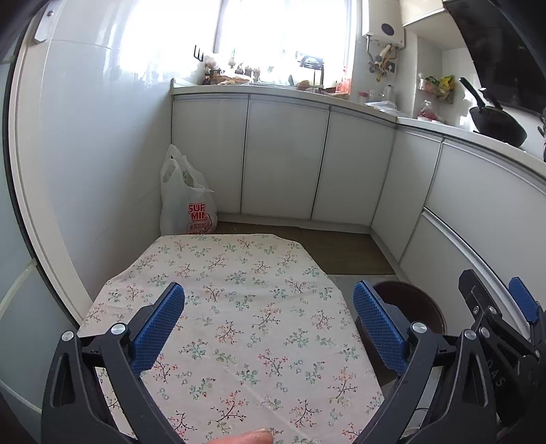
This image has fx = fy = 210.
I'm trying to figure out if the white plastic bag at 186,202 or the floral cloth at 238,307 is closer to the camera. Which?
floral cloth
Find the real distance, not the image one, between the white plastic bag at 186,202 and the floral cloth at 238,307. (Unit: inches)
25.5
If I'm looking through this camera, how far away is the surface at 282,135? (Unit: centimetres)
96.9
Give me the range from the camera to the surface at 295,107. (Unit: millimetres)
899
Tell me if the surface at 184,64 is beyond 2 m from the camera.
no
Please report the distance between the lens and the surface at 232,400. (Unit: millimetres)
249
